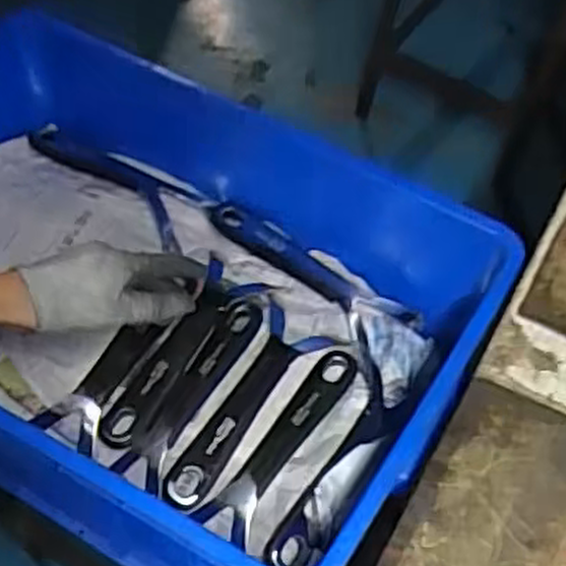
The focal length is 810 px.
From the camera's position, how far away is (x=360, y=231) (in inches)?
29.14

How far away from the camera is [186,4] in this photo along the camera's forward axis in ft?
6.059

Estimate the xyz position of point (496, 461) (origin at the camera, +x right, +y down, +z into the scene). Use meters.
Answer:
(0.134, 0.113, 0.504)

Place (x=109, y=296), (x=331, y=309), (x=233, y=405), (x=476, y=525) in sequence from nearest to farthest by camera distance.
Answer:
(x=476, y=525)
(x=109, y=296)
(x=233, y=405)
(x=331, y=309)

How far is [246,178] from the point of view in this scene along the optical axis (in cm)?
76.6

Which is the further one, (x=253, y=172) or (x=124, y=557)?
(x=253, y=172)

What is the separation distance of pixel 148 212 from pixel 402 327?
262mm

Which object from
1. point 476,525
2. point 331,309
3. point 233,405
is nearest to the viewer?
point 476,525

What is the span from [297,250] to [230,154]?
0.106 m

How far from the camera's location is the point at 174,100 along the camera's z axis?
738 millimetres

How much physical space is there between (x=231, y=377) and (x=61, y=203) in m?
0.241

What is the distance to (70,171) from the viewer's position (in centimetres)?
81.6

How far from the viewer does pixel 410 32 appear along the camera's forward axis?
5.845 ft

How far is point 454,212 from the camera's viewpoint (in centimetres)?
67.0

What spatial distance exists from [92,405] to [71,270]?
16.7 centimetres

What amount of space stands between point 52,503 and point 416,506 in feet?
1.146

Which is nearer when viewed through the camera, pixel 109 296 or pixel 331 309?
pixel 109 296

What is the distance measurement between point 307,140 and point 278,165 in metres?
0.046

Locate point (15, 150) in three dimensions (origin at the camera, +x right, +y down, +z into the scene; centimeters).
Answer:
(-26.8, -13.0, 82.5)

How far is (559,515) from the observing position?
0.488 meters

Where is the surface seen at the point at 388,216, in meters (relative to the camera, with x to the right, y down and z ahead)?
(0.090, -0.054, 0.713)

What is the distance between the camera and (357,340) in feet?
2.383

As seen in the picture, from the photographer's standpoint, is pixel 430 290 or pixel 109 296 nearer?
pixel 109 296
